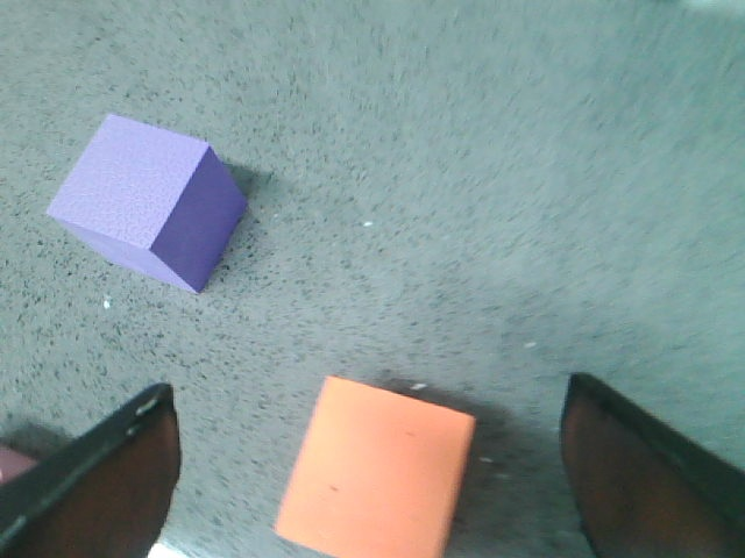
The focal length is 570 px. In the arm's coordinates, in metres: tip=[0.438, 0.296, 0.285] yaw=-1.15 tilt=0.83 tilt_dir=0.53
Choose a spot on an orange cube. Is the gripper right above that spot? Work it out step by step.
Orange cube: pixel (374, 488)
Going straight down, the gripper lands at: (419, 482)
Gap right in the picture ≈ -0.016 m
Gap up in the picture ≈ -0.002 m
Picture right, in the arm's axes = (cos(yaw), sin(yaw)) = (cos(-1.15), sin(-1.15)) = (0.408, -0.913)
Picture up, in the arm's axes = (-sin(yaw), cos(yaw)) = (0.913, 0.408)
Move = gap right × picture right + gap up × picture up = -0.016 × (0.408, -0.913) + (-0.002) × (0.913, 0.408) = (-0.008, 0.014) m
Goal = tip + move = (0.438, 0.296) + (-0.008, 0.014) = (0.430, 0.310) m
Length of the move = √((-0.008)² + 0.014²) = 0.016 m
Lined up (within 0.02 m)? 0.016 < 0.02, so yes
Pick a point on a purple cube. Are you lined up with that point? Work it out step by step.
Purple cube: pixel (151, 198)
Going straight down, the gripper lands at: (419, 482)
Gap right in the picture ≈ -0.117 m
Gap up in the picture ≈ 0.127 m
Picture right, in the arm's axes = (cos(yaw), sin(yaw)) = (cos(-1.15), sin(-1.15)) = (0.408, -0.913)
Picture up, in the arm's axes = (-sin(yaw), cos(yaw)) = (0.913, 0.408)
Move = gap right × picture right + gap up × picture up = -0.117 × (0.408, -0.913) + 0.127 × (0.913, 0.408) = (0.068, 0.159) m
Goal = tip + move = (0.438, 0.296) + (0.068, 0.159) = (0.506, 0.455) m
Length of the move = √(0.068² + 0.159²) = 0.173 m
Lined up (within 0.02 m)? 0.173 ≥ 0.02, so no
